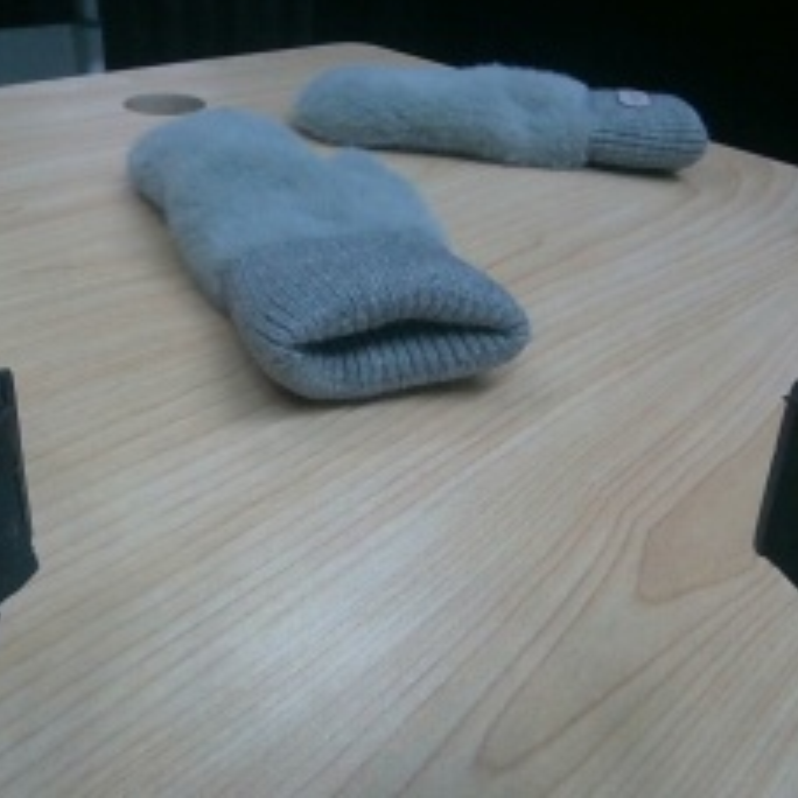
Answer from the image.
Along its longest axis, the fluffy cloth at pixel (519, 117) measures 22 centimetres.
